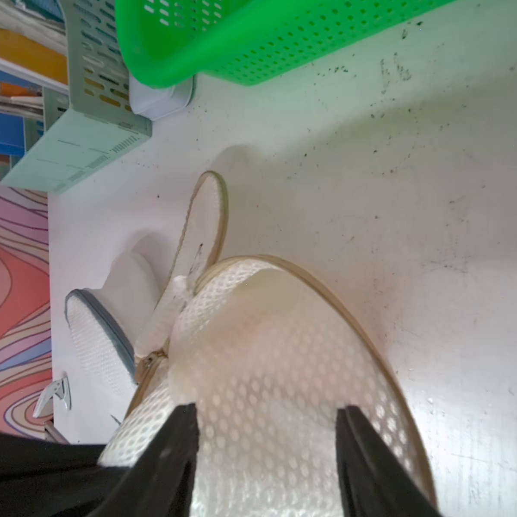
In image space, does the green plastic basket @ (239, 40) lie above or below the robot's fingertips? Above.
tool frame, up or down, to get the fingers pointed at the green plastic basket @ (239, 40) Up.
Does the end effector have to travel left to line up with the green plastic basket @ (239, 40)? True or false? True.
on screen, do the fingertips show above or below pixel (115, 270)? Below.
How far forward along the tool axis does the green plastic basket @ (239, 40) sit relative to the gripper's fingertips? Approx. 0.124 meters.
